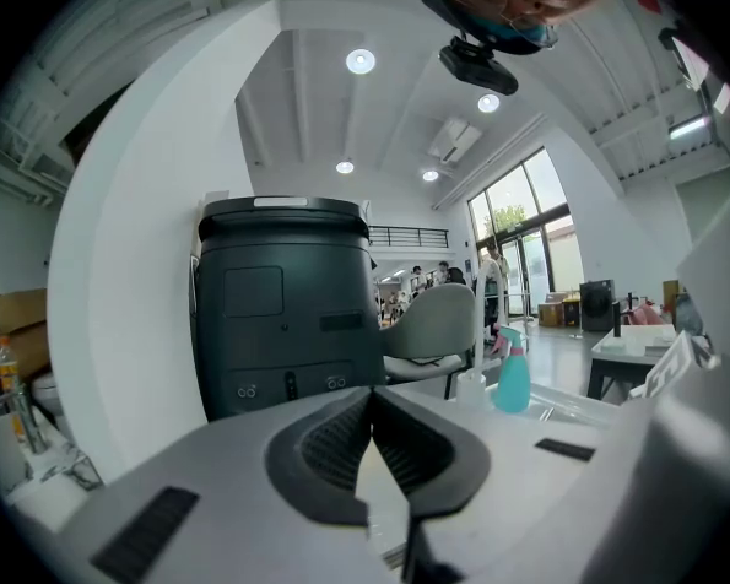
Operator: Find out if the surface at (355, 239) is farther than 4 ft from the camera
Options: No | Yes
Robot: No
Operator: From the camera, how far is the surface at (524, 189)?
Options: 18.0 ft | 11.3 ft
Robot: 11.3 ft
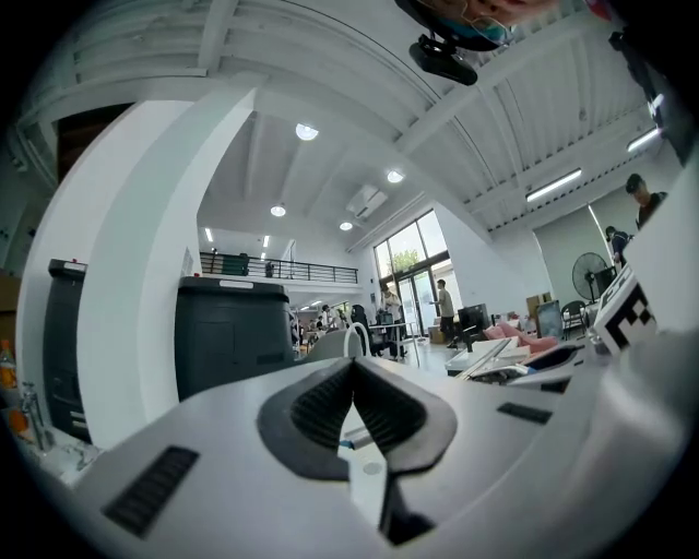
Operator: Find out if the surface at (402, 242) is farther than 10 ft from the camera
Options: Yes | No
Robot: Yes
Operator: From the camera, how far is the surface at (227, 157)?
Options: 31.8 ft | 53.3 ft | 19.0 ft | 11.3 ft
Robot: 11.3 ft
